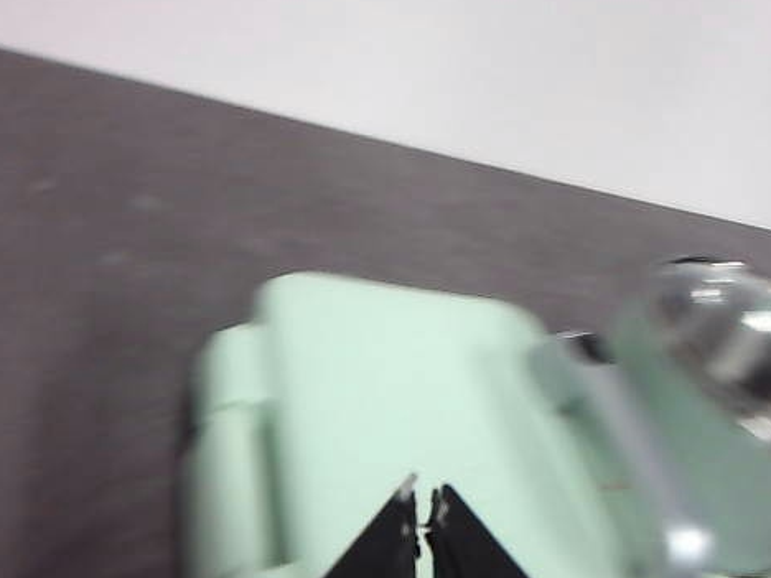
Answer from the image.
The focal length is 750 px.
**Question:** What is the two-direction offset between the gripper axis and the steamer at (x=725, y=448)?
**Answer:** 138 mm right, 102 mm down

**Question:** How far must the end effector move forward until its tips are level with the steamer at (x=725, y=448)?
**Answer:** 202 mm

